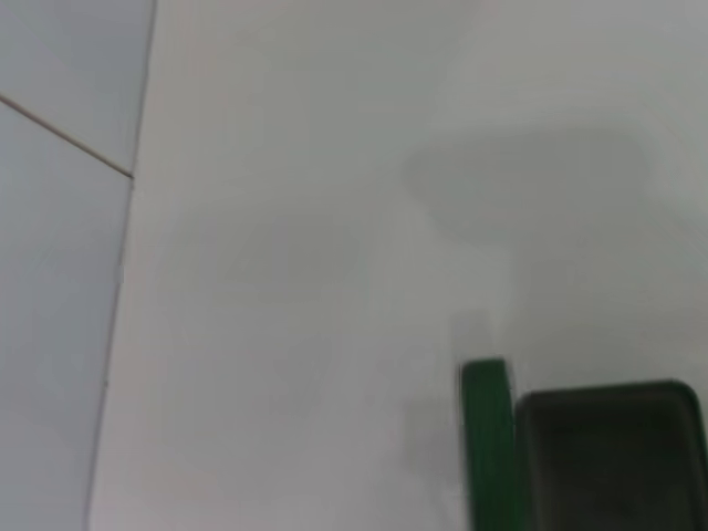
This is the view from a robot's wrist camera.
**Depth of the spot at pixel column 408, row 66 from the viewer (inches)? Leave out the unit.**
14.7

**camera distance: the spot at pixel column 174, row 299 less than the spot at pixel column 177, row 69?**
Yep

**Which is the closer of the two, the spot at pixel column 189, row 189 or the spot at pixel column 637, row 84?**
spot at pixel column 637, row 84

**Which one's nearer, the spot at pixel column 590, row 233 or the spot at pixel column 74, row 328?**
spot at pixel column 590, row 233

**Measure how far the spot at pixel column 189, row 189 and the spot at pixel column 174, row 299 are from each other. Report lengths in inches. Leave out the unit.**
2.8

